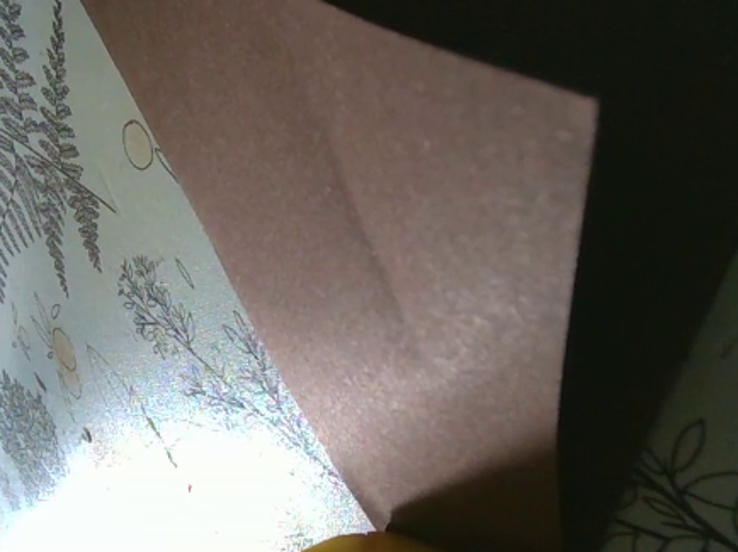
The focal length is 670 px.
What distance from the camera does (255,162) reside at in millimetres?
78

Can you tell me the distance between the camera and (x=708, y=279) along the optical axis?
53 millimetres

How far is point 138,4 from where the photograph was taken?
0.09 m

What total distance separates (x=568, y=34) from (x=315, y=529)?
0.257 feet

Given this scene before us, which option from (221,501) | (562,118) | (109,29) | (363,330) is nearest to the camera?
(562,118)

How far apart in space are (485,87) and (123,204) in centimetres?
8.0

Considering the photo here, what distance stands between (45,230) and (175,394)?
50 mm

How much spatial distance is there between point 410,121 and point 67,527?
7.08 inches

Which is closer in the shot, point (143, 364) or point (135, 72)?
point (135, 72)

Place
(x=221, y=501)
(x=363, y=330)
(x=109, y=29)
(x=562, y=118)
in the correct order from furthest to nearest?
(x=221, y=501)
(x=109, y=29)
(x=363, y=330)
(x=562, y=118)

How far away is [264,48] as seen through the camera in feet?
0.23

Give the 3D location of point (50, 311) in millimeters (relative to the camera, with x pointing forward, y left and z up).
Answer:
(150, 73, -8)

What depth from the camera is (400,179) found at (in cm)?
6.2

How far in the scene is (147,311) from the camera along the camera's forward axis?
11.9 centimetres

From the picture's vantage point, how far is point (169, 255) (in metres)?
0.11

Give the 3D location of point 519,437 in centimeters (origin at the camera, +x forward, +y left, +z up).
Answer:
(6.3, -1.4, -1.6)

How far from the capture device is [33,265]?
150 mm

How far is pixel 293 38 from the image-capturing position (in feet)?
0.22

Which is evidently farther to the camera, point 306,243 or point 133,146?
point 133,146

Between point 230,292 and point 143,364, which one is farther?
point 143,364

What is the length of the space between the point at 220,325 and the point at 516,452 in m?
0.06

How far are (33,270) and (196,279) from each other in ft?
0.22

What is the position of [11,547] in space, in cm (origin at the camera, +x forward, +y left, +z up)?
(24.4, 13.6, -10.4)
